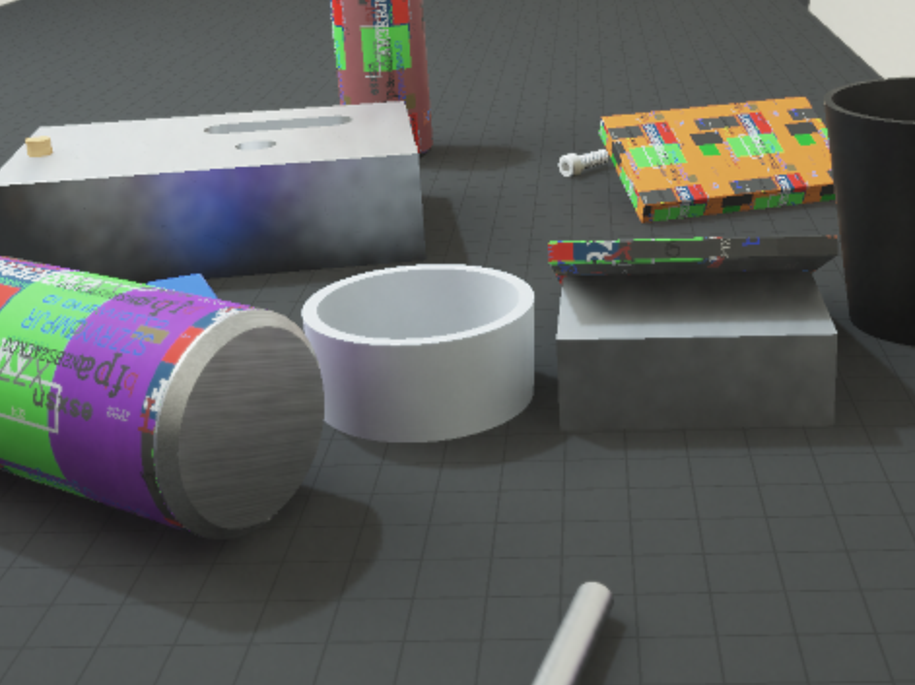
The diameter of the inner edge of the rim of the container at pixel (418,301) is 7.0 cm.
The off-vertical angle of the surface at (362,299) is 2°.
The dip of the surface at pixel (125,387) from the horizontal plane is 55°.
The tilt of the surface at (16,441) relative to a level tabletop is 82°.
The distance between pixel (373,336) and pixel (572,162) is 27.0 cm.
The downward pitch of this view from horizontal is 22°.
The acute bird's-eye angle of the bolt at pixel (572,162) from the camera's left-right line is 40°.
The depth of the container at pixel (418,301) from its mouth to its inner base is 3.3 cm.
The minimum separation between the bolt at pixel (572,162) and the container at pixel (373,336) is 25.1 cm.
